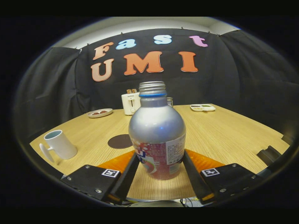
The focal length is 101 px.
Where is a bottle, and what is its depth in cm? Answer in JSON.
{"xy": [157, 139], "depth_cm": 9.7}
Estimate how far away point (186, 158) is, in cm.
12.0
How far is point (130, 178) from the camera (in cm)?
8.5
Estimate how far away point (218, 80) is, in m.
0.762
